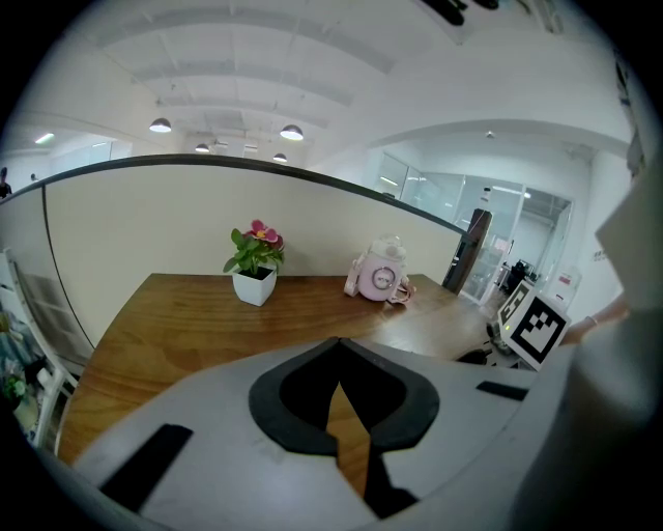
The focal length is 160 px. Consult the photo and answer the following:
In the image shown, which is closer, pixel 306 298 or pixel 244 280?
pixel 244 280

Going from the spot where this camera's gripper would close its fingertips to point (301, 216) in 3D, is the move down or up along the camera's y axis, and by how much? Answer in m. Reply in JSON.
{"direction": "up", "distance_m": 0.165}

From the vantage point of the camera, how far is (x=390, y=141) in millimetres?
2141

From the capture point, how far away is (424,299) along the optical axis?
46.4cm

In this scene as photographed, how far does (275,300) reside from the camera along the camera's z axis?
315 mm

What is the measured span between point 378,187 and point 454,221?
6.028ft

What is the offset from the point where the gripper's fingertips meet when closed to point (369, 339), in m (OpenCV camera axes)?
(0.057, 0.093, 0.162)

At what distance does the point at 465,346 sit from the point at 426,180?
4.301 metres

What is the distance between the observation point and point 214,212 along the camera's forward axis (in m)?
0.281

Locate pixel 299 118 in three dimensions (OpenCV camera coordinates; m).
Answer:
(-0.889, -3.652, 3.095)

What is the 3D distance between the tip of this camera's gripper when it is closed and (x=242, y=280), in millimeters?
227

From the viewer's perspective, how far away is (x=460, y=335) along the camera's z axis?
0.315 metres

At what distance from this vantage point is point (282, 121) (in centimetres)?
321.6

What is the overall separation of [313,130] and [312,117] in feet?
1.637

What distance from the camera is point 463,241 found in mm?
937

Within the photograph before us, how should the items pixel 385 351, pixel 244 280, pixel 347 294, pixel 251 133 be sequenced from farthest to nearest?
pixel 251 133, pixel 347 294, pixel 244 280, pixel 385 351

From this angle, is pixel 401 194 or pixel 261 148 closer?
pixel 401 194

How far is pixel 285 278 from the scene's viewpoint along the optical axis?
1.322ft

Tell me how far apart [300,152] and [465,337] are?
5.664 m

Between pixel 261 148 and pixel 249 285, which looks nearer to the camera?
pixel 249 285

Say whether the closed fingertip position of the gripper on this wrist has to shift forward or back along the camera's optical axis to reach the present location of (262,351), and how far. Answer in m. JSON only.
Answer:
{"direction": "forward", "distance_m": 0.091}

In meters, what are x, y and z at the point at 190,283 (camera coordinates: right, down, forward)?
(-0.325, 0.049, 0.274)

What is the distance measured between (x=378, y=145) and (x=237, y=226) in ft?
10.149

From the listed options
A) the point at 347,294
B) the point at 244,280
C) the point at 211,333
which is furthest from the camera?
the point at 347,294

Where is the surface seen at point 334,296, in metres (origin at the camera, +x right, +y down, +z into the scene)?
(-0.002, 0.086, 0.382)

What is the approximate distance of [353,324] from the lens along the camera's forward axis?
0.303 metres

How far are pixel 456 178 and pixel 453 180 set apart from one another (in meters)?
0.086
